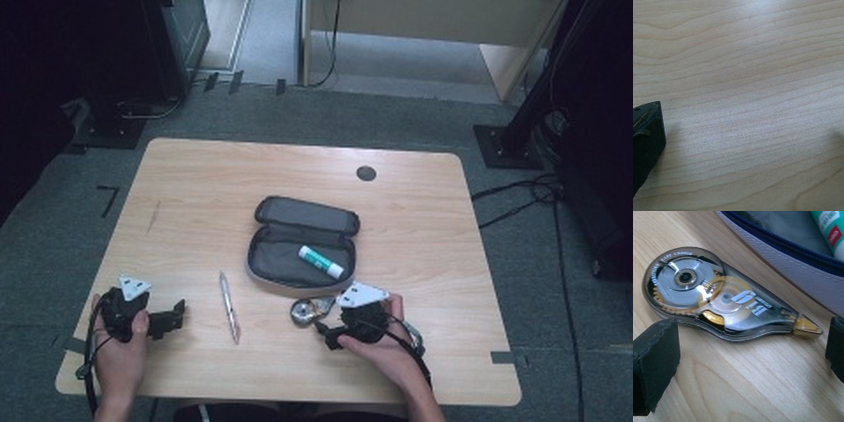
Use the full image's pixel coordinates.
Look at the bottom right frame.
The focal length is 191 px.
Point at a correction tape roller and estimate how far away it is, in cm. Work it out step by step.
Position in the image: (723, 305)
Edges: (647, 269), (820, 333)
Apparent size = sqrt((820 - 647)^2 + (333 - 269)^2) = 184 px
True size: about 10.4 cm
Depth = focal length * true size / apparent size = 191 * 10.4 / 184 = 10.8 cm
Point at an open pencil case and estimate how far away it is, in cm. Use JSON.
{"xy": [833, 294], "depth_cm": 9.6}
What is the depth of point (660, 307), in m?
0.104
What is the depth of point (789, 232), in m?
0.131
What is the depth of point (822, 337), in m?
0.106
